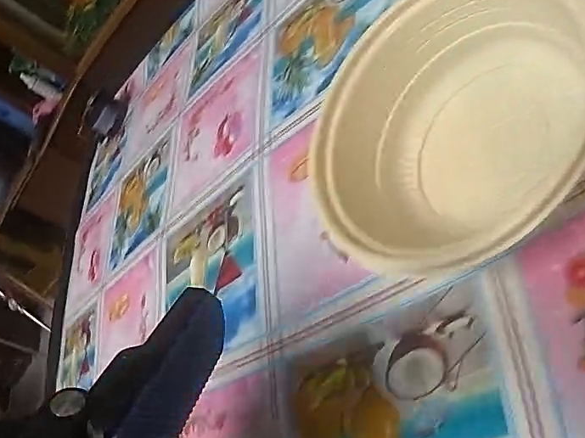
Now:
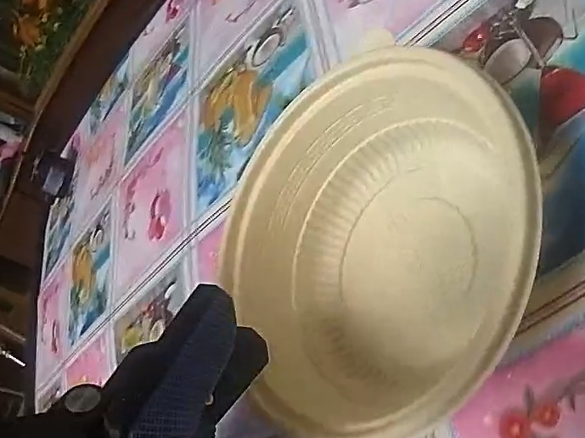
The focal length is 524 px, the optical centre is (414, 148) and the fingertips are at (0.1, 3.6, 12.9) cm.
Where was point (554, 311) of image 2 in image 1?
out of view
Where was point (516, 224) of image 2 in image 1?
out of view
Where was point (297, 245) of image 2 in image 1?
[383, 133]
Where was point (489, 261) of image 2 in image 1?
[562, 126]
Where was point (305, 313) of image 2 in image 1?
[387, 187]
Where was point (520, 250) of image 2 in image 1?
out of view
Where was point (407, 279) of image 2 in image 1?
[484, 150]
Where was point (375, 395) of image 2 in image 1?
[453, 238]
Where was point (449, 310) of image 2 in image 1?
[524, 167]
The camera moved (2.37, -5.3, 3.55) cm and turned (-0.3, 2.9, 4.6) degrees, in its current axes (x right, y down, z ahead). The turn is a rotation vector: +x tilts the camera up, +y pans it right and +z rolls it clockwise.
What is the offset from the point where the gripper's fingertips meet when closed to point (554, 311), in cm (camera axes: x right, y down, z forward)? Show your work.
In image 1: out of view, so can't triangulate
Estimated depth: about 16.5 cm
Right of the camera: about 4.7 cm
Down from the camera: about 5.5 cm
From the fingertips = (right, down, depth) - fingertips = (4.7, 5.5, 16.5) - (0.1, 3.6, 12.9) = (4.6, 1.9, 3.6) cm
Between the fingers? no
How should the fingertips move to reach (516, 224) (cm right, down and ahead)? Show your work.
In image 1: out of view, so can't triangulate
Estimated depth: about 13.8 cm
Right of the camera: about 2.8 cm
Down from the camera: about 2.1 cm
From the fingertips = (right, down, depth) - fingertips = (2.8, 2.1, 13.8) - (0.1, 3.6, 12.9) = (2.7, -1.5, 0.9) cm
Between the fingers? maybe
